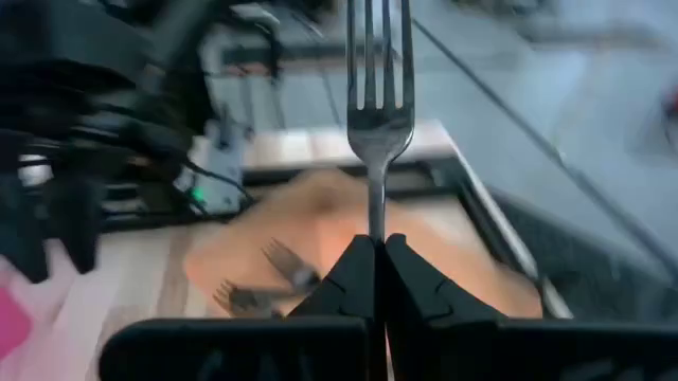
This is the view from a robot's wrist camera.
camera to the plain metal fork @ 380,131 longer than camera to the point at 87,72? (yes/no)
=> no
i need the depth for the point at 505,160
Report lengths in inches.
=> approx. 75.4 in
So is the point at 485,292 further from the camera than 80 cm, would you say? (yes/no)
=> no
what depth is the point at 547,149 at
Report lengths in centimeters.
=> approx. 201.5 cm
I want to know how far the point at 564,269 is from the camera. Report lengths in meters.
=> approx. 0.704 m
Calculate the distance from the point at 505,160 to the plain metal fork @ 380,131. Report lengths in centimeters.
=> approx. 201.9 cm
